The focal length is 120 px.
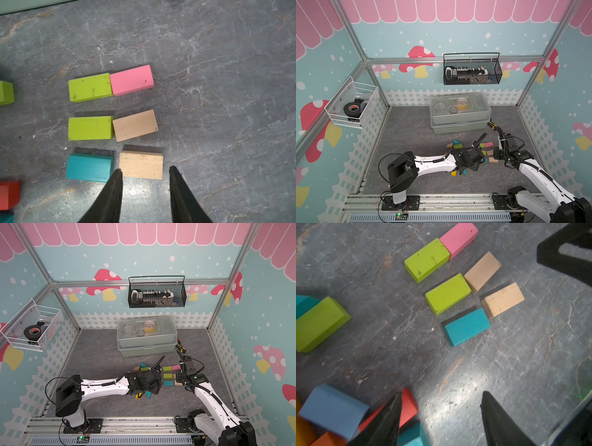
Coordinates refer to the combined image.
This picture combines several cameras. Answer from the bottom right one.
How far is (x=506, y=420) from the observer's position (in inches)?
2.74

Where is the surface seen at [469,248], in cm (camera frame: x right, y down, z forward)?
(4.1, -13.0, 19.9)

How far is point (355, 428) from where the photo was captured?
0.135 meters

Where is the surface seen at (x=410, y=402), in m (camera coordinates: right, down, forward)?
(-0.039, 0.075, 0.146)

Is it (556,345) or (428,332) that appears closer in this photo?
(428,332)

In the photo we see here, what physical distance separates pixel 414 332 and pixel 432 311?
3.9 centimetres

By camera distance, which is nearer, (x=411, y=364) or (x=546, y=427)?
(x=411, y=364)

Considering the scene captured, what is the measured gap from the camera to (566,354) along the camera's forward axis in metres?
0.211

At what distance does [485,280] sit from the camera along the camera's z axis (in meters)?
0.183

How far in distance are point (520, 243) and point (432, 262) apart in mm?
169

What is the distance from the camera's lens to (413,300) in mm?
175

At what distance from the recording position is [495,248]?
20.8 centimetres

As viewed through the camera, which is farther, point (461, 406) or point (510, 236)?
point (510, 236)

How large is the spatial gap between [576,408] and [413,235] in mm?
359

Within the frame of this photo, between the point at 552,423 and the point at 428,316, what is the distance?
0.778ft

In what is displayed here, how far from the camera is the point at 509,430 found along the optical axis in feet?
0.211

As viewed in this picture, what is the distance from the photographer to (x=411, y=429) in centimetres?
15.2
